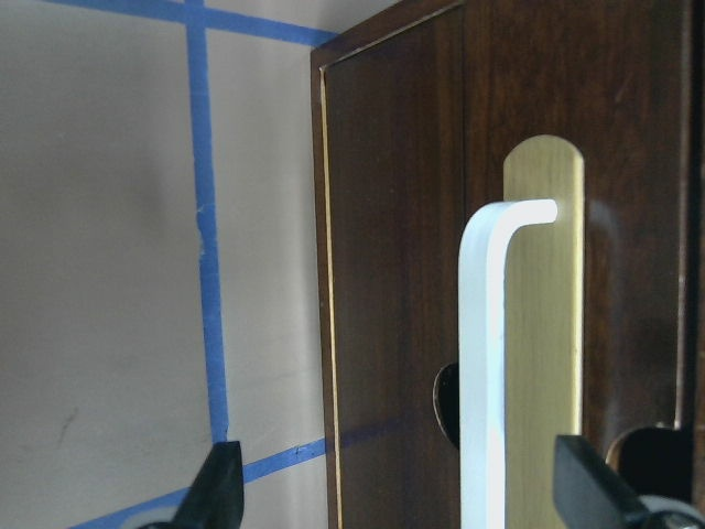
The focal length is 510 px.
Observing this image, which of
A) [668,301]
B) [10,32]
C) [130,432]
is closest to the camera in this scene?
[668,301]

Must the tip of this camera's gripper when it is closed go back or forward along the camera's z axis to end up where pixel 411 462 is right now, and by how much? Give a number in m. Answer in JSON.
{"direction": "forward", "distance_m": 0.084}

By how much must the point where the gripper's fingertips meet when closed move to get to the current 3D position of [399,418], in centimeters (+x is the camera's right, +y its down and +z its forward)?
(0.9, 1.6, 8.8)

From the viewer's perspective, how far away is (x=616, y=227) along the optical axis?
15.0 centimetres

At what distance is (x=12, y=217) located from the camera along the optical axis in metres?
0.214

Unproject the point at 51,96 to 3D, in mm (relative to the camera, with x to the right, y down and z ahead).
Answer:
(-131, -73, 219)

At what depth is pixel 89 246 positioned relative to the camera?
231mm

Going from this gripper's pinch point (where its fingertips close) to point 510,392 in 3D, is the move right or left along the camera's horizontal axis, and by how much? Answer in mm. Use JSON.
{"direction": "right", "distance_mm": 42}

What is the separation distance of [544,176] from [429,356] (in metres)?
0.097

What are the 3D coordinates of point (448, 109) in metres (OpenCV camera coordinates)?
(0.037, -0.063, 0.205)

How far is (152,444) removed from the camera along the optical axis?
0.253 meters

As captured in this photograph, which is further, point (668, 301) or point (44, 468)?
point (44, 468)

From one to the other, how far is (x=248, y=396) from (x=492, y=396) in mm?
165

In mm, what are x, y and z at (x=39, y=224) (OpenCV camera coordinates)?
(-136, -18, 220)

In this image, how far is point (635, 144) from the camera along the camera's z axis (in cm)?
14.4

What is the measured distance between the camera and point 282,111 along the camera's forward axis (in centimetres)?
28.2

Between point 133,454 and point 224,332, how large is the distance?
0.236ft

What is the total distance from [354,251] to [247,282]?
0.061m

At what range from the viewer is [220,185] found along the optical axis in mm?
265

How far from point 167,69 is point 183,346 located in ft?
0.446

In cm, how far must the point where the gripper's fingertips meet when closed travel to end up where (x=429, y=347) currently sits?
7.3

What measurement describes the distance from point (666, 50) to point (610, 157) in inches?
1.20

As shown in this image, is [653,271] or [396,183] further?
[396,183]

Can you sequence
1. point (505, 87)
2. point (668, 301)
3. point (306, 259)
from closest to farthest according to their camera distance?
point (668, 301) → point (505, 87) → point (306, 259)

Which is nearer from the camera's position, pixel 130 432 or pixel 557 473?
pixel 557 473

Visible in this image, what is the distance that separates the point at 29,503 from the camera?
8.80 inches

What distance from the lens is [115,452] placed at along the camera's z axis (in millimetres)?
243
